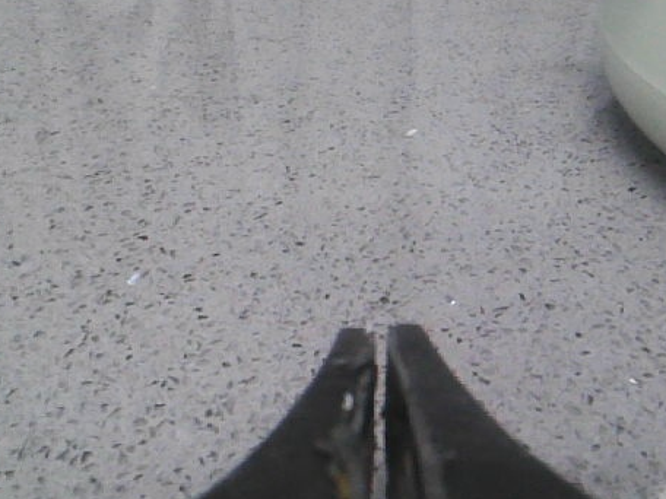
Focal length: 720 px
[request] Which object, the surface at (282, 64) or the surface at (15, 202), has more distance to the camera? Tell me briefly.
[reply] It's the surface at (282, 64).
[request] which of the surface at (430, 139) and the surface at (228, 329) does the camera see from farther away
Tell me briefly.
[reply] Probably the surface at (430, 139).
[request] Please report how much more distance separates the camera from the surface at (548, 72) than from the surface at (549, 365). Tell me briefly.
[reply] By about 139 mm.
[request] The surface at (303, 289) — depth? Tell me briefly.
[reply] 202 mm from the camera.
[request] Measure how far the surface at (282, 64) and the surface at (549, 365) are from each other. Tell me briefly.
[reply] Roughly 196 mm.
[request] If you stretched a string from the surface at (228, 329) straight to the surface at (15, 202), how long would it be? Tell me briefly.
[reply] About 92 mm apart.
